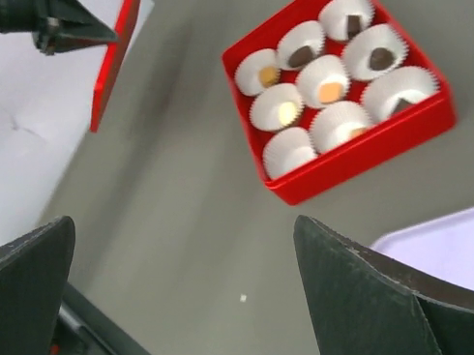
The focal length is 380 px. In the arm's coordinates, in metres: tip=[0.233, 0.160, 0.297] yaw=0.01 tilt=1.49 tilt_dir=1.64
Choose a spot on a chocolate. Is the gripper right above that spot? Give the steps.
Chocolate: pixel (381, 57)
Where the gripper would land: (377, 337)
Offset right in the image: about 0.090 m
Offset up in the image: about 0.293 m
Image right, in the arm's axes = (cos(yaw), sin(yaw)) = (cos(0.01), sin(0.01)) = (1.000, 0.010)
Image up, in the arm's axes = (-sin(yaw), cos(yaw)) = (-0.010, 1.000)
Move = offset right * image right + offset up * image up = 0.090 * (1.000, 0.010) + 0.293 * (-0.010, 1.000) = (0.087, 0.294) m
Goal = tip + move = (0.233, 0.160) + (0.087, 0.294) = (0.320, 0.454) m
Distance to move = sqrt(0.087^2 + 0.294^2) = 0.307 m
Lined up (within 0.02 m)? 0.307 >= 0.02, so no
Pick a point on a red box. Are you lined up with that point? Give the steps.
Red box: pixel (430, 117)
Where the gripper would land: (377, 337)
Offset right in the image: about 0.107 m
Offset up in the image: about 0.175 m
Image right, in the arm's axes = (cos(yaw), sin(yaw)) = (cos(0.01), sin(0.01)) = (1.000, 0.010)
Image up, in the arm's axes = (-sin(yaw), cos(yaw)) = (-0.010, 1.000)
Move = offset right * image right + offset up * image up = 0.107 * (1.000, 0.010) + 0.175 * (-0.010, 1.000) = (0.105, 0.176) m
Goal = tip + move = (0.233, 0.160) + (0.105, 0.176) = (0.338, 0.336) m
Distance to move = sqrt(0.105^2 + 0.176^2) = 0.205 m
Lined up (within 0.02 m)? 0.205 >= 0.02, so no
